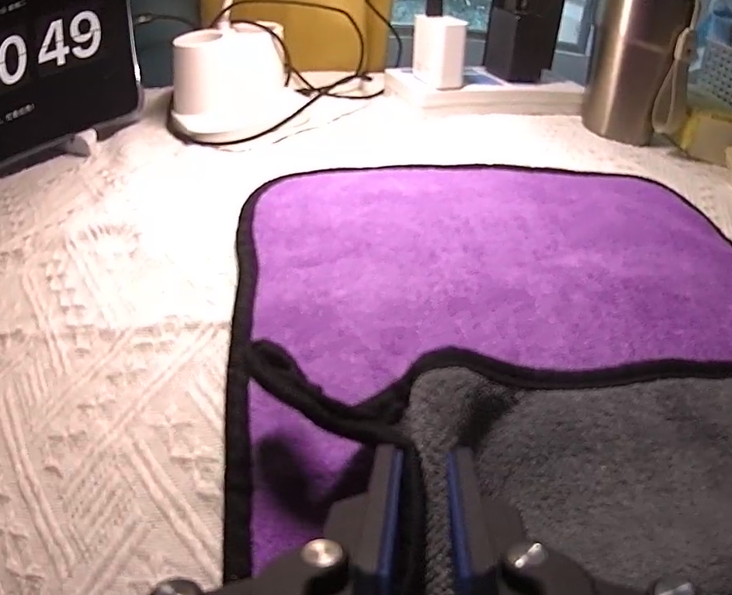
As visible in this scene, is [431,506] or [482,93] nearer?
[431,506]

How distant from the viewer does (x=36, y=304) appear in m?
0.19

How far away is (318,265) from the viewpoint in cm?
21.0

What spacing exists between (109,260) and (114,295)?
3.0cm

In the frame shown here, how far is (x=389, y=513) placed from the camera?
8.7 cm

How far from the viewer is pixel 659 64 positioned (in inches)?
12.01

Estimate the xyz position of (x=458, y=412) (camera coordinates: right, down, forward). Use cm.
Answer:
(2.7, 3.4, 13.5)

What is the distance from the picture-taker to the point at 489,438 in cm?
13.8

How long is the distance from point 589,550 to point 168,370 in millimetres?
156

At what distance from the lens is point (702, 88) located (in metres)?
0.39

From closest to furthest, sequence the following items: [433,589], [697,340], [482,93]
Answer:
[433,589] < [697,340] < [482,93]

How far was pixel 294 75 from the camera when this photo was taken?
405 mm

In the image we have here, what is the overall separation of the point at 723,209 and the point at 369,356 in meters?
0.31

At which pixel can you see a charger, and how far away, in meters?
(441, 51), 0.334 meters

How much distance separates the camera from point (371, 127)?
337 mm

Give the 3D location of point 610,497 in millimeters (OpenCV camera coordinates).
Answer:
(75, 61, 123)

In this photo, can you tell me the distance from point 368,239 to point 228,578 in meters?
0.16

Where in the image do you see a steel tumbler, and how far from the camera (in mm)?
[633, 57], 313 mm

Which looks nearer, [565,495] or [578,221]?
[565,495]

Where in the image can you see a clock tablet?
(12,77)
